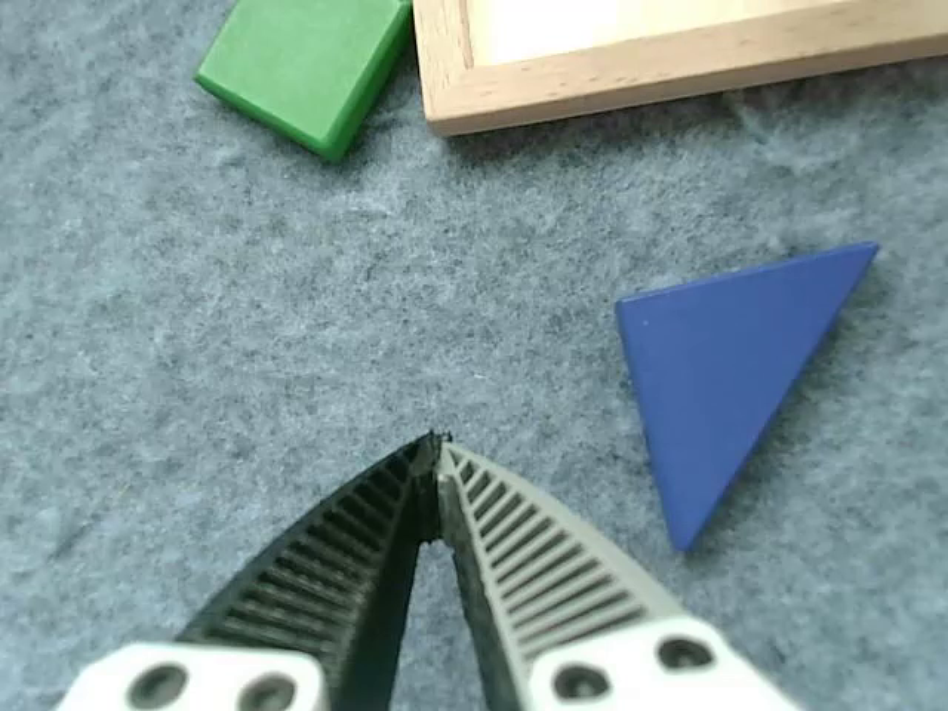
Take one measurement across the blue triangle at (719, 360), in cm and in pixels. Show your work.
Physical size ≈ 3.2 cm
Edges: (623, 299), (781, 399)
Size in pixels = √((781 - 623)² + (399 - 299)²) = 187 px
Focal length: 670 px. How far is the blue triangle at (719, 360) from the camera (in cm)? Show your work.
Depth = focal length × physical size / size in pixels = 670 × 3.2 / 187 = 11.5 cm
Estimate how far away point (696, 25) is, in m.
0.130
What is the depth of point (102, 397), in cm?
14.8
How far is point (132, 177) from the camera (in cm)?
15.1
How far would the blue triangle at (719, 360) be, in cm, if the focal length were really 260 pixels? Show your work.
Depth = focal length × physical size / size in pixels = 260 × 3.2 / 187 = 4.4 cm
